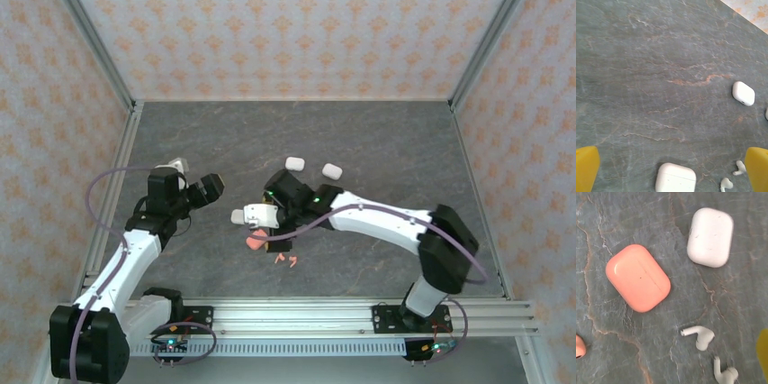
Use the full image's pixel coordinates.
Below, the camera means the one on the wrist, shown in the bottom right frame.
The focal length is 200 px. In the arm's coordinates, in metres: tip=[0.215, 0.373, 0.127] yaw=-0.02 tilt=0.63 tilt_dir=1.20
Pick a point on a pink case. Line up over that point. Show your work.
Pink case: pixel (638, 277)
Going straight down, the gripper lands at: (629, 312)
Error right in the image ≈ 0.004 m
Error up in the image ≈ 0.032 m
Image right, in the arm's axes = (cos(yaw), sin(yaw)) = (cos(-0.02), sin(-0.02)) = (1.000, -0.020)
Image up, in the arm's axes = (-sin(yaw), cos(yaw)) = (0.020, 1.000)
Move = error right × image right + error up × image up = 0.004 × (1.000, -0.020) + 0.032 × (0.020, 1.000) = (0.005, 0.032) m
New position = tip + move = (0.215, 0.373) + (0.005, 0.032) = (0.220, 0.405) m
Length of the move = √(0.005² + 0.032²) = 0.032 m
Lined up to begin with (within 0.02 m)? 0.032 ≥ 0.02, so no
